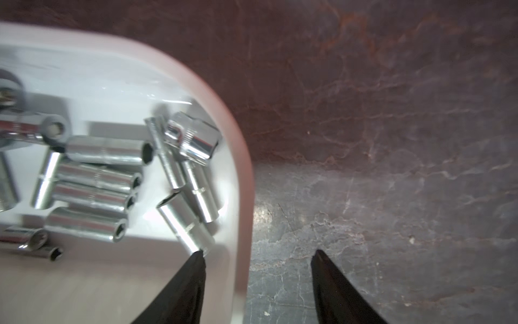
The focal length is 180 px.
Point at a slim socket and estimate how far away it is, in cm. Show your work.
Pixel: (98, 226)
Endpoints: (83, 237), (87, 212)
Span in the image = sqrt((87 - 83)^2 + (237 - 212)^2) = 25 px
Physical span: about 1.8 cm
Distance from the camera = focal length * physical span / span in the image = 180 * 1.8 / 25 = 13.0 cm
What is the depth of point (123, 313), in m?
0.131
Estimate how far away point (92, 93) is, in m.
0.118
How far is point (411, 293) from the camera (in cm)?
16.1
